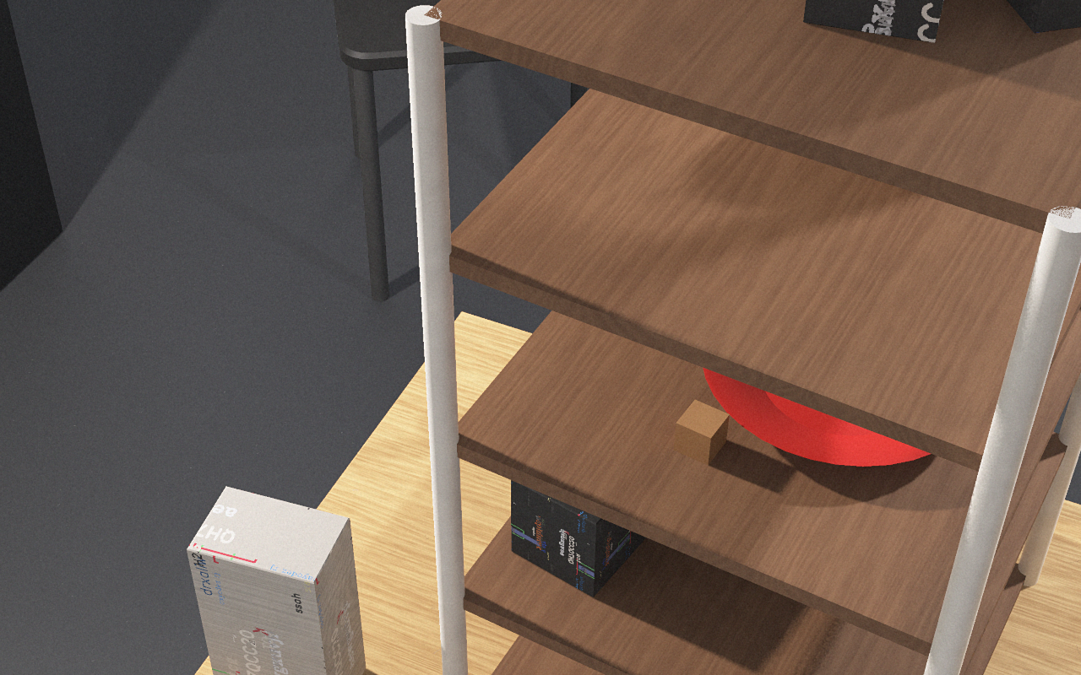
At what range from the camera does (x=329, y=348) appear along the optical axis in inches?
100.46

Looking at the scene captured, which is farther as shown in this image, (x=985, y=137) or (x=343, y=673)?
(x=343, y=673)

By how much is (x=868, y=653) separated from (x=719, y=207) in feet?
1.065

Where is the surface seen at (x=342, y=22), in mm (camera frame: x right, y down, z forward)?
(-282, -449, 2379)

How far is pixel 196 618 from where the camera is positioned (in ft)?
7.130

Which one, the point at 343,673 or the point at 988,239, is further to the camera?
the point at 343,673

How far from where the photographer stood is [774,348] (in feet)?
2.768

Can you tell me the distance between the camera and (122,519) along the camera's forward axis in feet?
7.538

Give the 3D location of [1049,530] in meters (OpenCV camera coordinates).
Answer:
(0.383, 0.145, 1.260)

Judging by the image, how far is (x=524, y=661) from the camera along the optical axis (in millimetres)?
1236

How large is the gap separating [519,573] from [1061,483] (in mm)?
414

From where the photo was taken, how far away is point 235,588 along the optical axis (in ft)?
3.677

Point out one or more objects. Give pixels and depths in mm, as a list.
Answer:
- cube (701, 432): 972 mm

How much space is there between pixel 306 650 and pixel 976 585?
0.495 m

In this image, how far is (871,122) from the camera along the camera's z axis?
0.737m

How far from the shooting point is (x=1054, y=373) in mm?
1043

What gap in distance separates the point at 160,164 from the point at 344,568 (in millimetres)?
1883

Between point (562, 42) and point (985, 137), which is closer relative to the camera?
point (985, 137)
